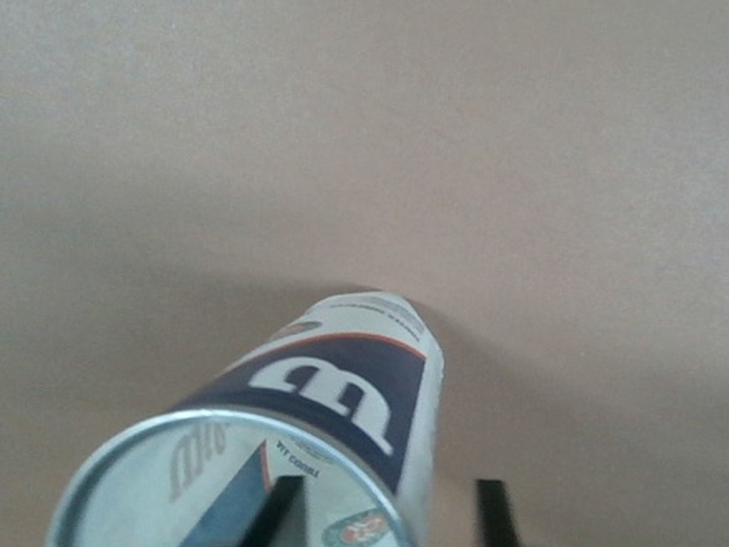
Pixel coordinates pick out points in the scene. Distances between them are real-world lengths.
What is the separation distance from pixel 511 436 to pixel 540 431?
0.02 m

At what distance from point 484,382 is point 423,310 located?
4.8cm

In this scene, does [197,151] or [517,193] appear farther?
[197,151]

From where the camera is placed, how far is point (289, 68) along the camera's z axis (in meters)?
0.32

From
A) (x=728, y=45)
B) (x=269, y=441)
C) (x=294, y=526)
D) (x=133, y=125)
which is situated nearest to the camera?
(x=294, y=526)

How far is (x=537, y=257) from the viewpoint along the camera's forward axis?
1.026 ft

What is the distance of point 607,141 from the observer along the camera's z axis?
0.30 meters

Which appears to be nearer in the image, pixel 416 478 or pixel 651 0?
pixel 416 478

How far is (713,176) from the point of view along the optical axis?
0.30 metres

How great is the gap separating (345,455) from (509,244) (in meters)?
0.20

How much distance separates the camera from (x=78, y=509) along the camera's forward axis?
5.69 inches

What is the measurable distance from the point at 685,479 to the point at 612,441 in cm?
4.3

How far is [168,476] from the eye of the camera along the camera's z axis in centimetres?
17.1

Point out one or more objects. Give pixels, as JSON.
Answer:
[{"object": "slim clear tennis can", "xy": [317, 463]}]

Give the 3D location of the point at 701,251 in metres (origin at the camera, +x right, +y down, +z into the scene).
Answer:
(0.166, -0.011, 0.301)

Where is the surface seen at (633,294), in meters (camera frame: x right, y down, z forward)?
(0.134, 0.010, 0.308)

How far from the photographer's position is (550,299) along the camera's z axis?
12.35 inches

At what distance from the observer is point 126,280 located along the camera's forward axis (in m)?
0.34
